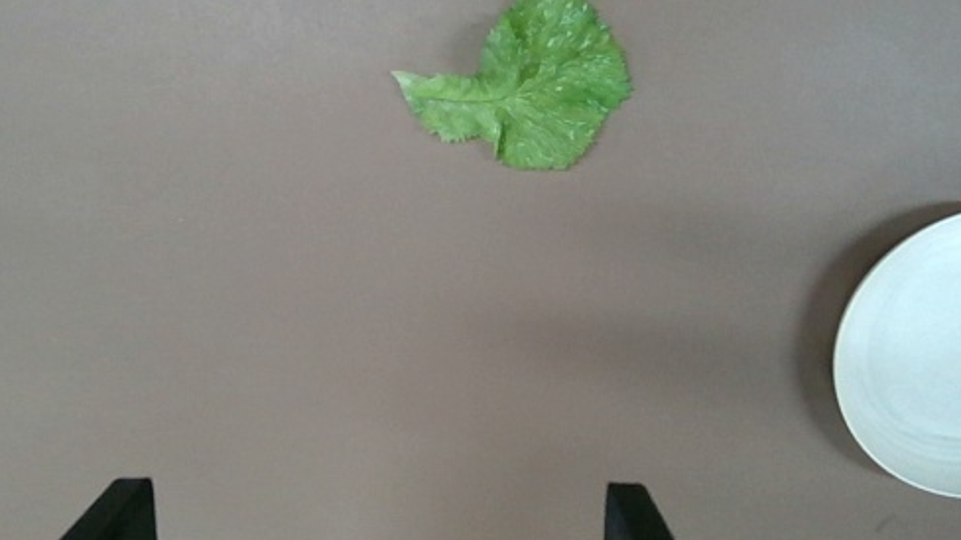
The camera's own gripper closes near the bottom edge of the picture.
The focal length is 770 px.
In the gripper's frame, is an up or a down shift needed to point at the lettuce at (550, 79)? up
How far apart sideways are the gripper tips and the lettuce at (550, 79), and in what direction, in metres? right 0.100
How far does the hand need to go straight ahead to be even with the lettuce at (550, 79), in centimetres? 41.3
